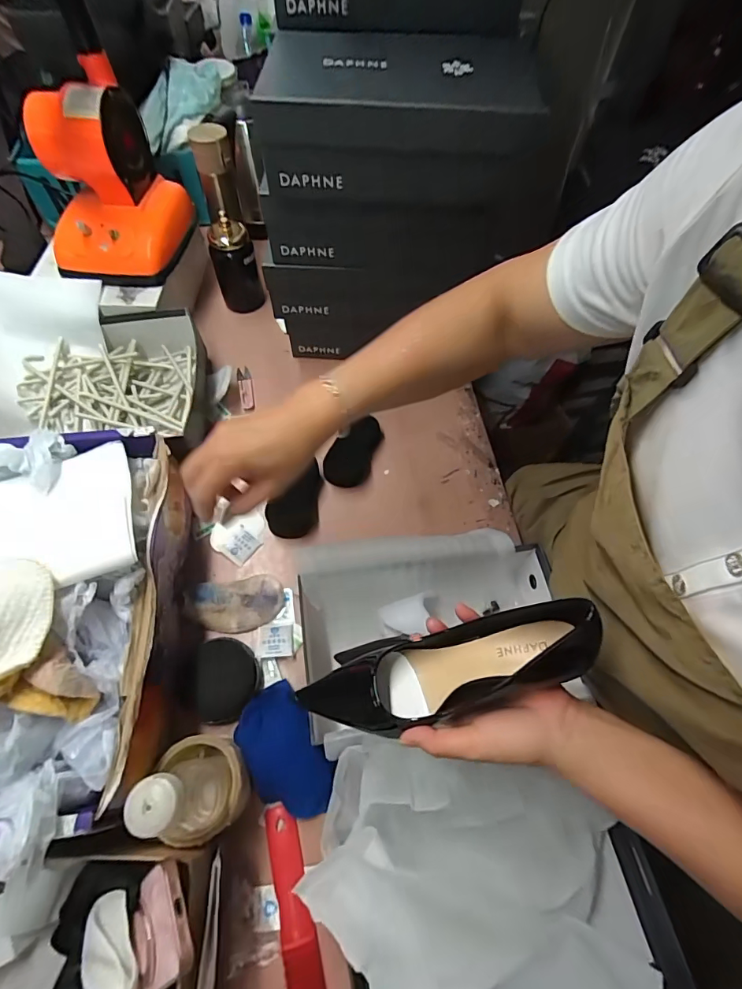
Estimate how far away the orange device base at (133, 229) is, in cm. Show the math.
Opposite edges: (55, 228), (192, 227)
Actual size parallel to the image plane ~ 22.6 cm
Size in the image = sqrt((192 - 55)**2 + (228 - 227)**2) = 137 px
Focal length ~ 450 px
Depth = focal length * actual size / size in the image = 450 * 22.6 / 137 = 74.2 cm
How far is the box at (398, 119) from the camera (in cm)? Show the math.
Opposite edges: (251, 115), (547, 124)
Actual size parallel to the image plane ~ 35.5 cm
Size in the image = sqrt((547 - 251)**2 + (124 - 115)**2) = 296 px
Depth = focal length * actual size / size in the image = 450 * 35.5 / 296 = 54.0 cm
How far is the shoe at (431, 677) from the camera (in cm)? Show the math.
Opposite edges: (304, 707), (603, 633)
Actual size parallel to the image plane ~ 24.8 cm
Size in the image = sqrt((603 - 304)**2 + (707 - 633)**2) = 308 px
Depth = focal length * actual size / size in the image = 450 * 24.8 / 308 = 36.2 cm
